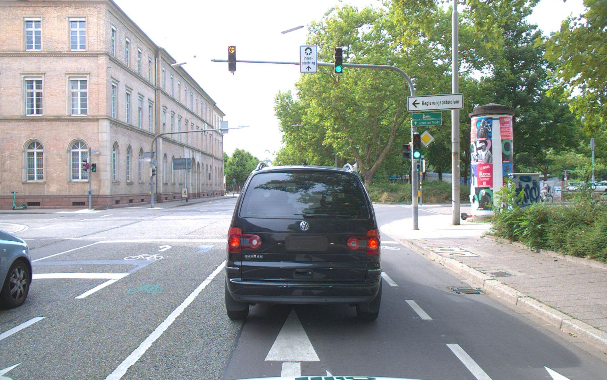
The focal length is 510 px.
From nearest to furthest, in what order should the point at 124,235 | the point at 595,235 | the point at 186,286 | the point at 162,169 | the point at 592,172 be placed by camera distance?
the point at 186,286, the point at 595,235, the point at 592,172, the point at 124,235, the point at 162,169

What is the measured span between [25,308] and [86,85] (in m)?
36.3

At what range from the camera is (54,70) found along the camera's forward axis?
114ft

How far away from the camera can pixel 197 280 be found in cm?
826

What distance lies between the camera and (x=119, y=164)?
3740cm

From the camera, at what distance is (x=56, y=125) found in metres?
34.8

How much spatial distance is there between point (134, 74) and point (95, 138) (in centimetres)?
800

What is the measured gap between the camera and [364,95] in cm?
3710

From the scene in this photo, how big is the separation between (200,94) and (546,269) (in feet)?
206

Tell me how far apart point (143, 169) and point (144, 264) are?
1392 inches

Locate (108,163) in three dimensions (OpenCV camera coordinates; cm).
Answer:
(-1366, -150, 3496)

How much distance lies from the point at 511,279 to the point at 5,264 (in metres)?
7.09

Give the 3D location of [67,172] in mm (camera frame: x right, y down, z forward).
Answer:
(-16421, -935, 34784)

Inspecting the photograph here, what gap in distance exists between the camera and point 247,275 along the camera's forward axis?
200 inches

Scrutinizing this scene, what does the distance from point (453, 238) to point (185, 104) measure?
49350 mm

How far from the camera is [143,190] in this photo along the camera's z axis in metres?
42.9

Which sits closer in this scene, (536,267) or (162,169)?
(536,267)

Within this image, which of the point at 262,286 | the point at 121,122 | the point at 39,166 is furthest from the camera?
the point at 121,122

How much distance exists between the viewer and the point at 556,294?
22.7 ft

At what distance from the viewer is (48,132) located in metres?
34.7

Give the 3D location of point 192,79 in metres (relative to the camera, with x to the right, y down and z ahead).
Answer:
(-13.63, -12.01, 59.95)

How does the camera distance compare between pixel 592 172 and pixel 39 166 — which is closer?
pixel 592 172

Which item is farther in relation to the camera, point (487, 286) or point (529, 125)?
point (529, 125)
